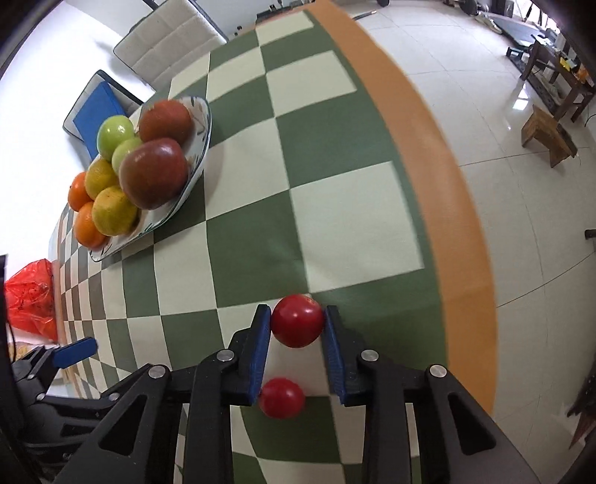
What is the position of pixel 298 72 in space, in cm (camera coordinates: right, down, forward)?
(0.3, -17.5, 17.4)

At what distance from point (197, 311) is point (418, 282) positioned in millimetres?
171

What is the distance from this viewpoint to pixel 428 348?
0.388 ft

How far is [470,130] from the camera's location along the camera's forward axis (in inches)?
4.62

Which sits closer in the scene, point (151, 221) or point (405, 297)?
point (405, 297)

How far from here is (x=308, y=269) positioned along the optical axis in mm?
151

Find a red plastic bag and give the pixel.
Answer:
(32, 298)

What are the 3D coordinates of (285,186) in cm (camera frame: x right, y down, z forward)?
(-0.8, -4.8, 16.3)

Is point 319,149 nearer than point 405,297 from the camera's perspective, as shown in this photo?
No

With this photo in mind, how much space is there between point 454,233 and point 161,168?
0.21m

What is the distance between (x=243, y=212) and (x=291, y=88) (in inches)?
4.97

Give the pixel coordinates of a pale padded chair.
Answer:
(171,41)

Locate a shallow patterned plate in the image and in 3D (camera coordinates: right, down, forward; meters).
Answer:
(203, 123), at (-0.087, -0.121, 0.178)

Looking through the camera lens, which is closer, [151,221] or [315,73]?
[315,73]

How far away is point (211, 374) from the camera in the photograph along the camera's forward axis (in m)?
0.07

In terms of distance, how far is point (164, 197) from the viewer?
159 mm

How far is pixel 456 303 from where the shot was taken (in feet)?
0.38

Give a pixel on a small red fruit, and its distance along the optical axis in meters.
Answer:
(297,320), 0.114 meters

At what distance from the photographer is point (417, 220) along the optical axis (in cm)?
13.0

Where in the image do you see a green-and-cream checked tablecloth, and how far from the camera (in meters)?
(335, 209), 0.149 meters

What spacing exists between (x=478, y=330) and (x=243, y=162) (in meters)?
0.22

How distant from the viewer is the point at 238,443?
154 mm
